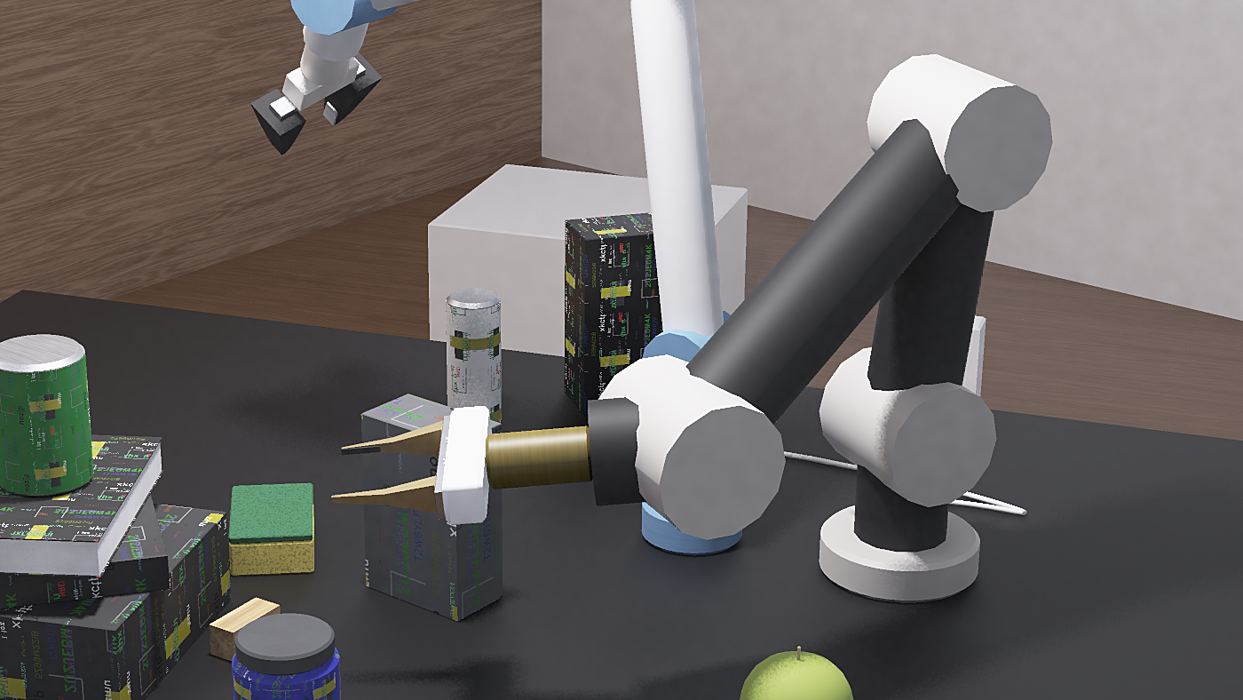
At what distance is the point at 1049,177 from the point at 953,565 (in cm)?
316.8

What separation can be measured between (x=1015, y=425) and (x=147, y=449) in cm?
89.0

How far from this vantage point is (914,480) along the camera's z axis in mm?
1937

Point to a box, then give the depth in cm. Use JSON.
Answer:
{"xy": [420, 540], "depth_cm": 193.2}

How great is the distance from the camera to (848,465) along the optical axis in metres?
2.233

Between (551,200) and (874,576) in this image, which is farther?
(551,200)

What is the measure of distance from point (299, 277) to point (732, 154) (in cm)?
112.2

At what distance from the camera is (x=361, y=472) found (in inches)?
87.19

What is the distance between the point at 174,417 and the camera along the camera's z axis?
2.336 m

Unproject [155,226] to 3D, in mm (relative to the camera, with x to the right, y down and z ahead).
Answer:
(-976, -258, 4934)

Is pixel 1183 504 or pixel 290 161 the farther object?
pixel 290 161

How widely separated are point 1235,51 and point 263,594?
126.44 inches

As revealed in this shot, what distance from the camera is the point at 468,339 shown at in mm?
2270

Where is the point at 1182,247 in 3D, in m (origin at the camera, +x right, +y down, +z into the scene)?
(1.161, -0.212, 4.877)

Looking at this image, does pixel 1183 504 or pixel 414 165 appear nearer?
pixel 1183 504

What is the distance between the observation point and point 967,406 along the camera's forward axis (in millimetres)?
1937

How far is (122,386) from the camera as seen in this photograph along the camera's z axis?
2409 millimetres

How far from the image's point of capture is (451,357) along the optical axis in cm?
228.7
